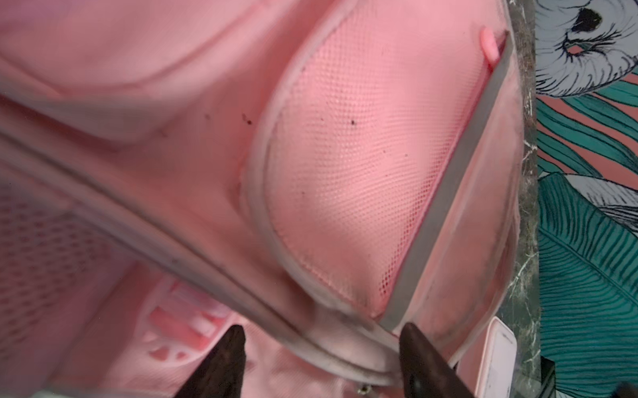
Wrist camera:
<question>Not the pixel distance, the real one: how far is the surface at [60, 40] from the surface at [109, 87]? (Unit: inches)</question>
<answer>approximately 0.6 inches</answer>
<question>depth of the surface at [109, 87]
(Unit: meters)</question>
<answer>approximately 0.065 meters</answer>
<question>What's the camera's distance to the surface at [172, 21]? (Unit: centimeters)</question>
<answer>approximately 7.0 centimeters</answer>
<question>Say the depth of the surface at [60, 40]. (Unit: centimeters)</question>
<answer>approximately 6.2 centimeters</answer>
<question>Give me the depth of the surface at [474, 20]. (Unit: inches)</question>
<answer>approximately 5.8 inches</answer>
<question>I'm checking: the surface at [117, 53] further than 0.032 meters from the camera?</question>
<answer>yes</answer>
